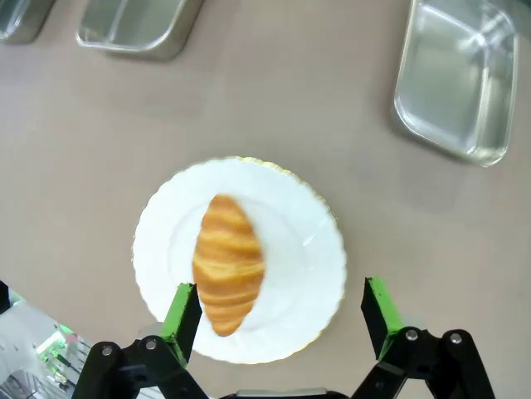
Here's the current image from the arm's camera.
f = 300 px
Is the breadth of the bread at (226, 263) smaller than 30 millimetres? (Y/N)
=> N.
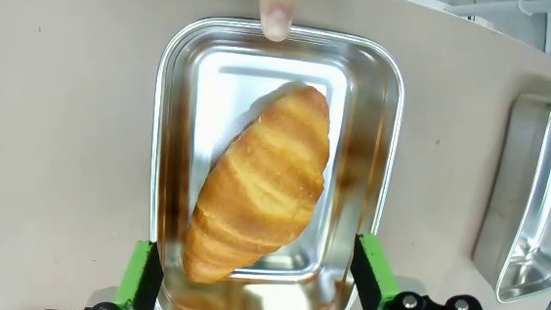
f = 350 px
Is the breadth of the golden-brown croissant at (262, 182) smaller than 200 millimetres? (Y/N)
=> Y.
